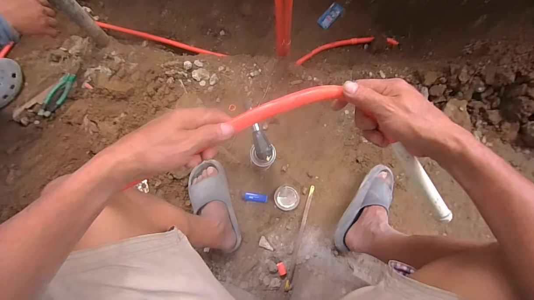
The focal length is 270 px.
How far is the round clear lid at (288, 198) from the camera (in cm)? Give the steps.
Opposite edges: (286, 185), (286, 211)
True span ~ 7.8 cm
Span in pixels = 211 - 185 = 26 px
Depth = focal length * true span / span in pixels = 270 * 7.8 / 26 = 81.0 cm
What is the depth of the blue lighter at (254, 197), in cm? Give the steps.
Opposite edges: (242, 196), (267, 199)
True span ~ 7.5 cm
Span in pixels = sqrt((267 - 242)**2 + (199 - 196)**2) = 25 px
Depth = focal length * true span / span in pixels = 270 * 7.5 / 25 = 81.0 cm
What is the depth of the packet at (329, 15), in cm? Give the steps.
Opposite edges: (340, 4), (320, 26)
True span ~ 12.7 cm
Span in pixels = sqrt((340 - 320)**2 + (26 - 4)**2) = 30 px
Depth = focal length * true span / span in pixels = 270 * 12.7 / 30 = 114.3 cm
